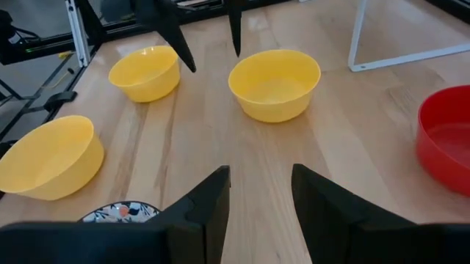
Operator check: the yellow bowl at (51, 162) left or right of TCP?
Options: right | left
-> left
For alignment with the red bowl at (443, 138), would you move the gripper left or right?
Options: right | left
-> right
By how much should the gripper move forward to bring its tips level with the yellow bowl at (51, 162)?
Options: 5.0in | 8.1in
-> 8.1in
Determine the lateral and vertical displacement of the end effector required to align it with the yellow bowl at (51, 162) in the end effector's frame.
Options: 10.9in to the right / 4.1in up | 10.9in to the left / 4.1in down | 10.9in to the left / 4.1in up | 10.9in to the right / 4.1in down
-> 10.9in to the left / 4.1in down
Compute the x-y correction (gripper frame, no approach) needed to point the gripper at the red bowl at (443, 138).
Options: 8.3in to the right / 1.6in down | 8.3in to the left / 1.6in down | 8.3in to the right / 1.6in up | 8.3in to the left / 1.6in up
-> 8.3in to the right / 1.6in down
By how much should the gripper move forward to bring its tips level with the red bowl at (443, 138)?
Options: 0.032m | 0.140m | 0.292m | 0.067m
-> 0.140m
